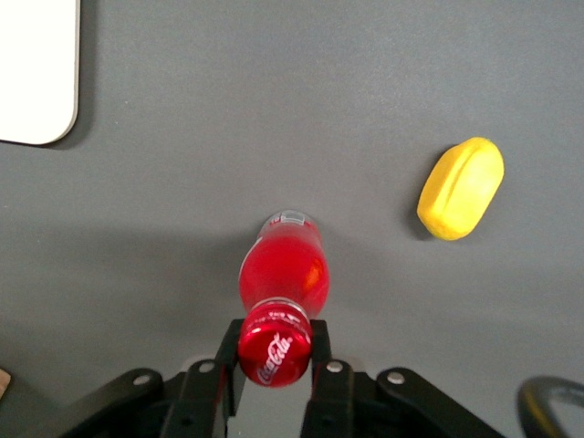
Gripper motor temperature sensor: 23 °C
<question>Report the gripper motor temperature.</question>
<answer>23 °C</answer>
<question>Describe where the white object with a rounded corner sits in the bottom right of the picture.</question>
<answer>It's in the top left, not the bottom right.</answer>
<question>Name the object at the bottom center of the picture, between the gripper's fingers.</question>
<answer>A Coca-Cola bottle</answer>
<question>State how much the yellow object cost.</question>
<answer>I can't tell its price from the photo.</answer>
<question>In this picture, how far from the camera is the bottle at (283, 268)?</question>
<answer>~17.7 cm</answer>
